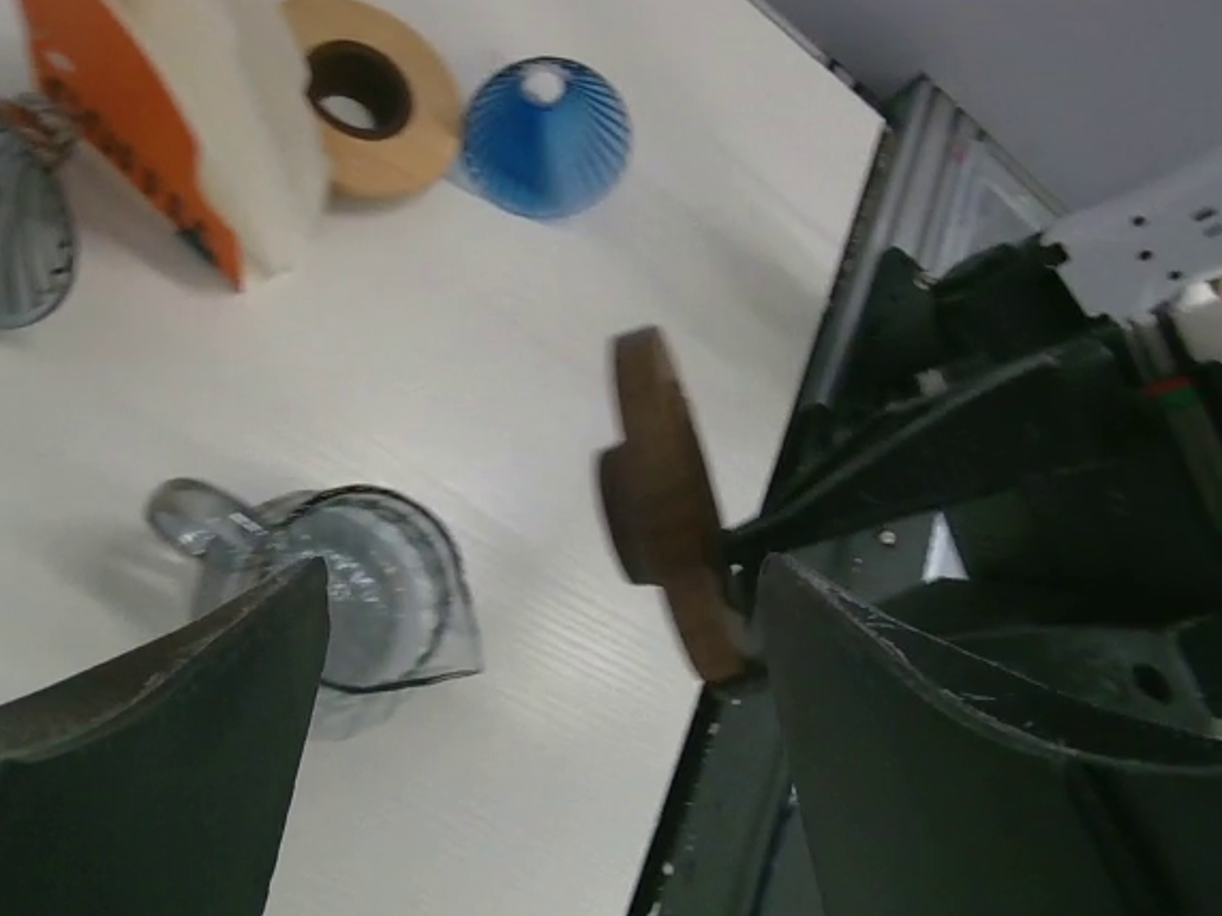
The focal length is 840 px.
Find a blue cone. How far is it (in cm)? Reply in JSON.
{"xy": [546, 155], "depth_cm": 49.7}
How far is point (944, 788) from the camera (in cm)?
7.9
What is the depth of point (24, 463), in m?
0.351
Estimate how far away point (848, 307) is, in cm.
60.1
